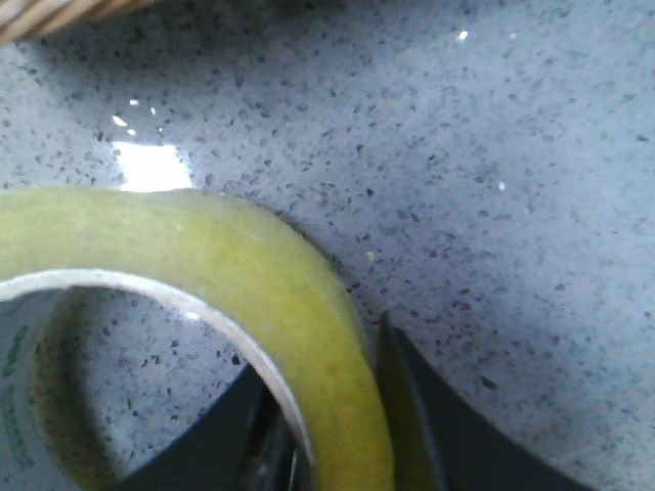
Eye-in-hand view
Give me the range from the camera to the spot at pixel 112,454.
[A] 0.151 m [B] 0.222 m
[A] 0.151 m
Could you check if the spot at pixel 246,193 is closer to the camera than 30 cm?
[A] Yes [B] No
[A] Yes
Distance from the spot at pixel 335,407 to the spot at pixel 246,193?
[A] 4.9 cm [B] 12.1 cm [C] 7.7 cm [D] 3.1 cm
[C] 7.7 cm
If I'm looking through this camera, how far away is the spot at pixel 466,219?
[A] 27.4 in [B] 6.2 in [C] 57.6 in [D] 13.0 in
[B] 6.2 in
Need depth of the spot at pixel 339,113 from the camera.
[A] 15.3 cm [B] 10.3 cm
[A] 15.3 cm
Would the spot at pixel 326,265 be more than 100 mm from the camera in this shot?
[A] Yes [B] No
[A] Yes
